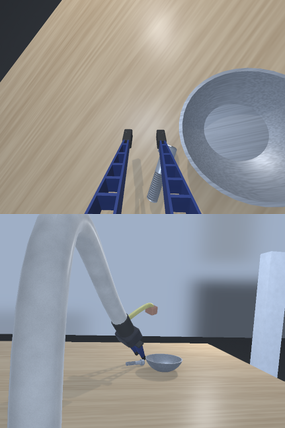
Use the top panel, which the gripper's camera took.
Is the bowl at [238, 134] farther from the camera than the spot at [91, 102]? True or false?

false

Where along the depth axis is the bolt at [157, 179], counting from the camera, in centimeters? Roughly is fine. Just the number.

13

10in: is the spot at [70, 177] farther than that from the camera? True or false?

false

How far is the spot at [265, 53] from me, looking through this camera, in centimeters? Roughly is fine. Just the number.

14

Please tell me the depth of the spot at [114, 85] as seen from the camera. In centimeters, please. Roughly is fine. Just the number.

19

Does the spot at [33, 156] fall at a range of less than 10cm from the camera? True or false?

false

